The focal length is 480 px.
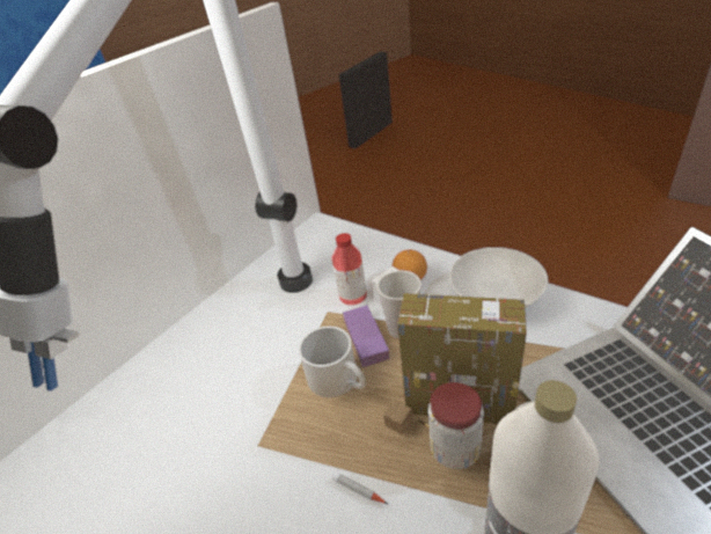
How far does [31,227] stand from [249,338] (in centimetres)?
51.2

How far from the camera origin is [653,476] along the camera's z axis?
0.62 metres

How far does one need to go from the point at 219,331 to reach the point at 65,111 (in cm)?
45.7

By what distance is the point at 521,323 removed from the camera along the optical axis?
60.2cm

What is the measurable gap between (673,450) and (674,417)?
53 mm

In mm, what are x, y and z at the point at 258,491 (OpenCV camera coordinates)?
(-137, 318, 681)

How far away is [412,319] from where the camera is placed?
2.069 feet

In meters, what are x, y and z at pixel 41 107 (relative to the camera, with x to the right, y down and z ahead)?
(-0.288, -0.145, 0.439)

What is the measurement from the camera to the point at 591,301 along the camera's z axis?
0.89 meters

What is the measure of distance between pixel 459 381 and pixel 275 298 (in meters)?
0.46

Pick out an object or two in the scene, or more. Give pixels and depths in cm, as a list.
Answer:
- bowl [498,275]: 96.0 cm
- marker [357,488]: 65.6 cm
- jar [455,425]: 60.7 cm
- bottle [349,271]: 90.2 cm

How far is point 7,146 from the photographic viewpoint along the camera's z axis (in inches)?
16.01

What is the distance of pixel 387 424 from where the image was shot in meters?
0.73

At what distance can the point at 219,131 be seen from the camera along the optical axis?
0.93m

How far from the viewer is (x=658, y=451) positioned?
0.65m
